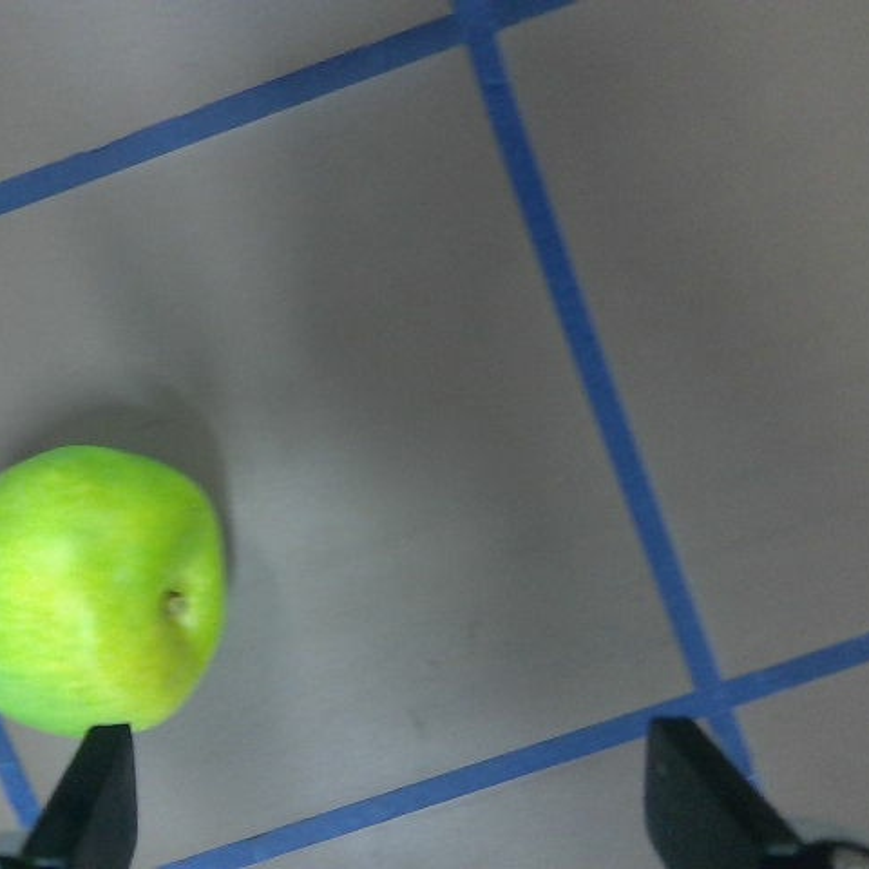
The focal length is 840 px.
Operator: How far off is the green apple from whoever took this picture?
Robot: 8.7 in
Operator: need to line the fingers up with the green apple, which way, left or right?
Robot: left
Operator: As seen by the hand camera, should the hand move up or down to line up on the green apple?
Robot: up
